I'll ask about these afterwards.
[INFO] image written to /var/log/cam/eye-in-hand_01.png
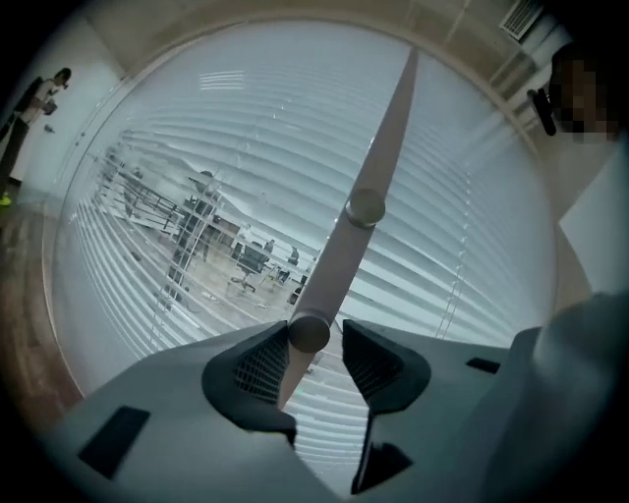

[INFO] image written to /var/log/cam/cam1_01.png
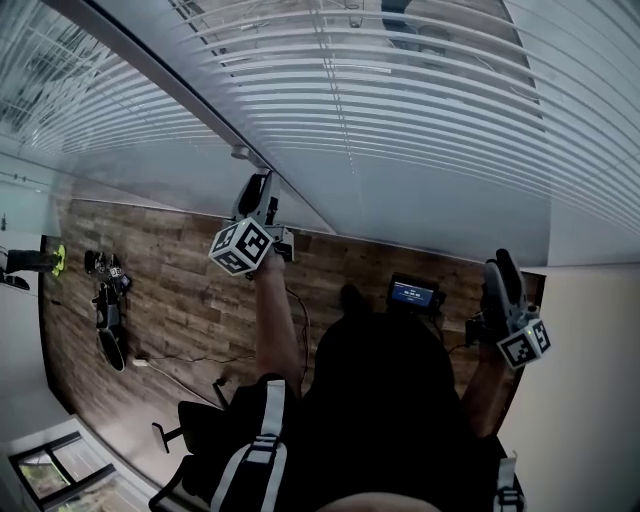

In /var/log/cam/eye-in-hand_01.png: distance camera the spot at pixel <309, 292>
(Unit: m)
0.103
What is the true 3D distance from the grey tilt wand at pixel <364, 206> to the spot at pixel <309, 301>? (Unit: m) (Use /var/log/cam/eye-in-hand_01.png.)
0.080
